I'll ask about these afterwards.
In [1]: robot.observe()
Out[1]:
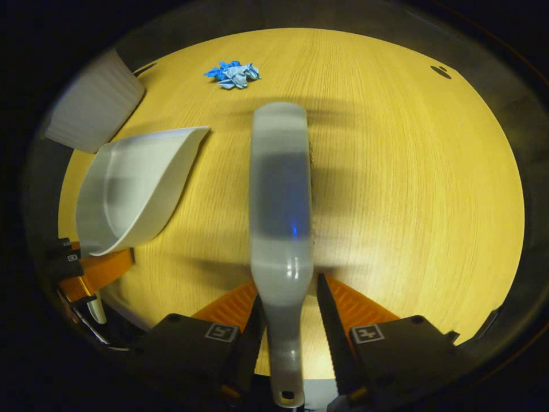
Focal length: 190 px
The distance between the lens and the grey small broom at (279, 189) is 11 centimetres.
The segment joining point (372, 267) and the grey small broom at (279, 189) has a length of 12 centimetres.
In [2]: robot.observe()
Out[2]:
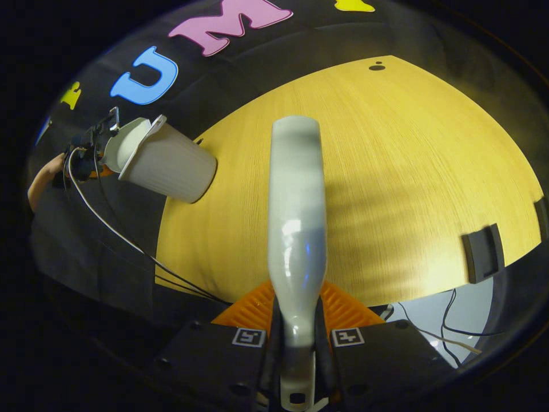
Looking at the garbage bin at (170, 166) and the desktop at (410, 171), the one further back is the garbage bin.
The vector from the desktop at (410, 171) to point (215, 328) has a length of 30 centimetres.
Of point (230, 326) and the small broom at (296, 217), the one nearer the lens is point (230, 326).
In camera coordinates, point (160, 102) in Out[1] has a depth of 20 centimetres.
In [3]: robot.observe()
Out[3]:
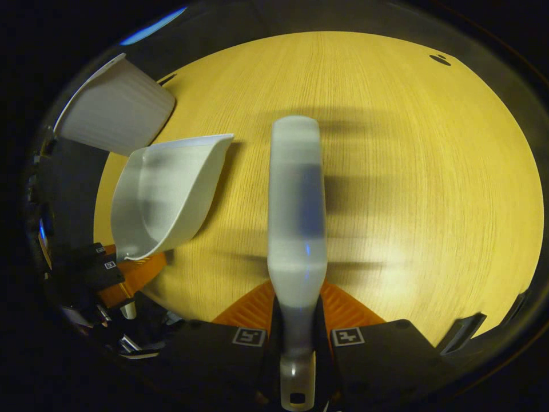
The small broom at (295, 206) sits 10 centimetres from the camera.
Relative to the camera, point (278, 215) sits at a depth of 10 centimetres.
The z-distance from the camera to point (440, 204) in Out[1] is 13 centimetres.
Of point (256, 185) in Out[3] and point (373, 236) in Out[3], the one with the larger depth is point (256, 185) in Out[3].
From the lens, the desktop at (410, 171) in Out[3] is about 14 centimetres away.
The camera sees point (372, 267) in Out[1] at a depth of 14 centimetres.
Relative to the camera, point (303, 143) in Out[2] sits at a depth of 11 centimetres.
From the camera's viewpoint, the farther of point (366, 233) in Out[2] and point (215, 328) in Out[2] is point (366, 233) in Out[2].
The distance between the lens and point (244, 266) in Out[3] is 17 centimetres.
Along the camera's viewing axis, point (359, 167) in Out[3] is 16 centimetres out.
